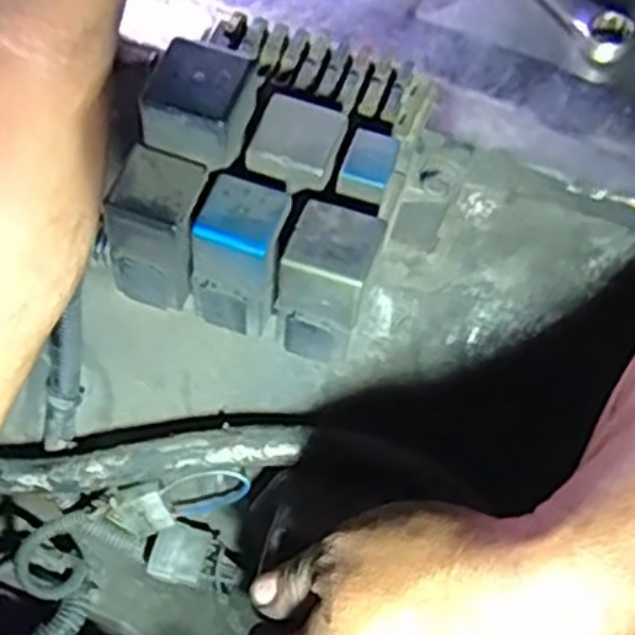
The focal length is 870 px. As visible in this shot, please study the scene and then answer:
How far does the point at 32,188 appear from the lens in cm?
33.6

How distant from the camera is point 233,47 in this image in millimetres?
318

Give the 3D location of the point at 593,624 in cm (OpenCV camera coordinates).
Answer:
(8.3, 9.2, 26.0)

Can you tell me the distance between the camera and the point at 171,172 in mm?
288

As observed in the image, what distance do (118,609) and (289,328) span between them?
0.305 m

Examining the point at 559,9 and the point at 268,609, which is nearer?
the point at 268,609

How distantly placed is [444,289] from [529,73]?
9.3 cm

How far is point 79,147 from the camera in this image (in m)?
0.345

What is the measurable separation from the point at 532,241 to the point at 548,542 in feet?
0.504

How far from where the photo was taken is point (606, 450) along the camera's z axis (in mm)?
291

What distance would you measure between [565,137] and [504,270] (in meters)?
0.057

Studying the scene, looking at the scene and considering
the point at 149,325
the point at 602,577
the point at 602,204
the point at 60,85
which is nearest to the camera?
the point at 602,577

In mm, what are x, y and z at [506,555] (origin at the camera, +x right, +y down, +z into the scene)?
(59, 75, 270)

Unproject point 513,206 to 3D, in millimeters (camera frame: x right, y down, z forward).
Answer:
(80, -44, 379)

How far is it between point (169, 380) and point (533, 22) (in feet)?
0.747

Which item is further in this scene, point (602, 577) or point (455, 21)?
point (455, 21)

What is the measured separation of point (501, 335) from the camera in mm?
398

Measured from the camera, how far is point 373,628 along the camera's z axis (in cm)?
28.4

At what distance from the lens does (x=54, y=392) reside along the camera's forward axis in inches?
16.79

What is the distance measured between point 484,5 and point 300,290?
185mm

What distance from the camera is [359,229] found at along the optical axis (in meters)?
0.282

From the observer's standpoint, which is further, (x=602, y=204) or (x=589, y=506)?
(x=602, y=204)

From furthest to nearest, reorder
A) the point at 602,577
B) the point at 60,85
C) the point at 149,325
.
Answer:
the point at 149,325
the point at 60,85
the point at 602,577
